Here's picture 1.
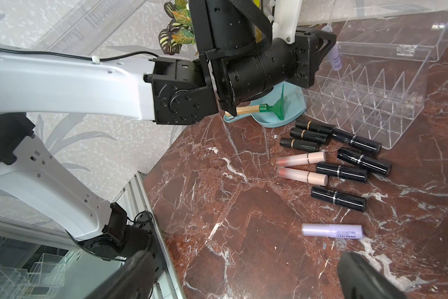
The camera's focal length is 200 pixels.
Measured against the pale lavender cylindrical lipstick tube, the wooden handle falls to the left in the image.
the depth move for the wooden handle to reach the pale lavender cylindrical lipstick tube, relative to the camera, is closer
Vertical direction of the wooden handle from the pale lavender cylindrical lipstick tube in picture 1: up
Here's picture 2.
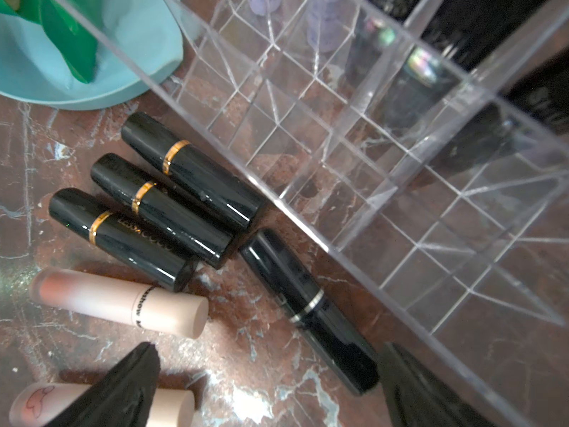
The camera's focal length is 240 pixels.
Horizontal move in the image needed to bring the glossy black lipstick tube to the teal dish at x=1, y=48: left.
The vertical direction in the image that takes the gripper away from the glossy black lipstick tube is down.
